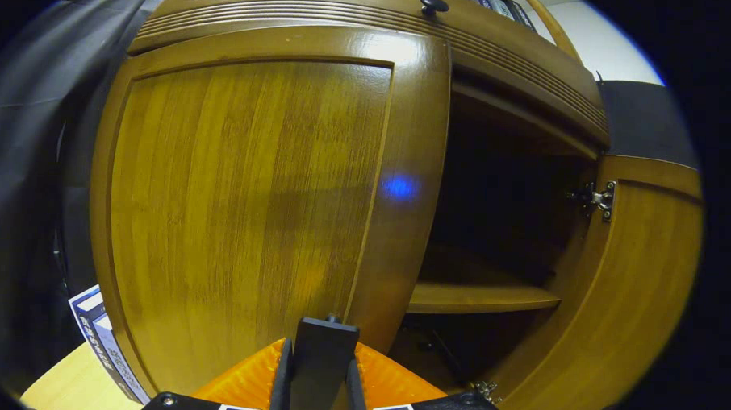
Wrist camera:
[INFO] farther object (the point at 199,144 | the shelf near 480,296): shelf near 480,296
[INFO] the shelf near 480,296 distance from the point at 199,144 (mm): 302
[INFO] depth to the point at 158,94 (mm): 126
